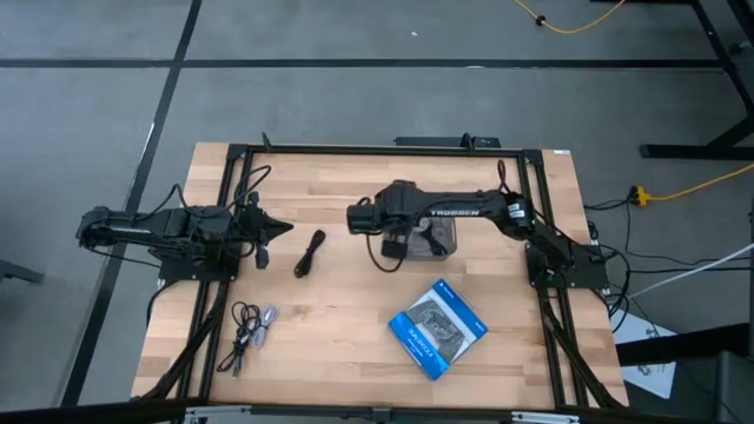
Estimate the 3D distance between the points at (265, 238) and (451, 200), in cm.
43.4
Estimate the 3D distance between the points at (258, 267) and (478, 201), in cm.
50.7
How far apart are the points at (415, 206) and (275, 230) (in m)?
0.368
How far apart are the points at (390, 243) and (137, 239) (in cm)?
60.0
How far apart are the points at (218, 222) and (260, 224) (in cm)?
9.0
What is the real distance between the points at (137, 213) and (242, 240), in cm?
22.6
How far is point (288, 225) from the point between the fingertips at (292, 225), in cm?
1.6
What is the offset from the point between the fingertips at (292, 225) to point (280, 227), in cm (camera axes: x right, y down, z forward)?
-2.2, 0.5, -2.7
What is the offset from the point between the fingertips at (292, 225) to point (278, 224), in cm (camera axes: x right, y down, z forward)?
-2.8, -0.4, -2.4
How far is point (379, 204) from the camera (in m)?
0.762
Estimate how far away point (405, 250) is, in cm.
87.9
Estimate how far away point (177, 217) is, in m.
0.794
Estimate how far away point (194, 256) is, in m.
0.903
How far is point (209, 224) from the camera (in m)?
0.746
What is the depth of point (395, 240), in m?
0.882
